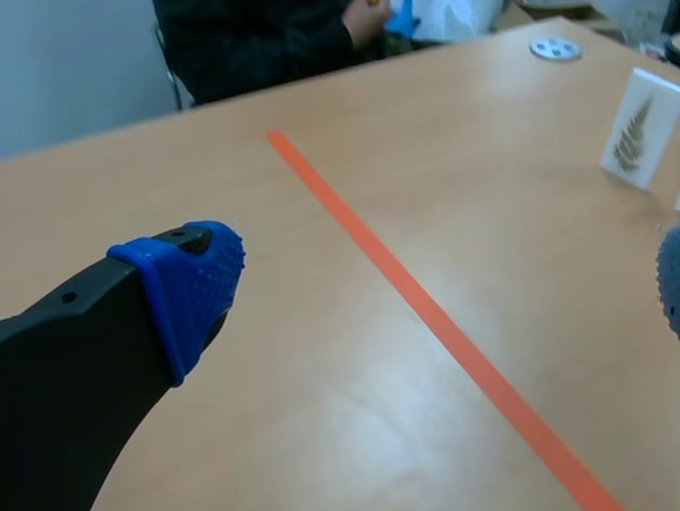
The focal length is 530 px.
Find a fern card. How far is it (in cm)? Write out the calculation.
Location: (649, 113)
Opposite edges: (620, 177), (662, 79)
Size in pixels = √((662 - 620)² + (177 - 79)²) = 107 px
Actual size ≈ 11.2 cm
Depth = focal length × actual size / size in pixels = 530 × 11.2 / 107 = 55.5 cm
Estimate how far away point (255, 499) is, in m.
0.310
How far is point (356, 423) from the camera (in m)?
0.348
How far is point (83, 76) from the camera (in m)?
0.968
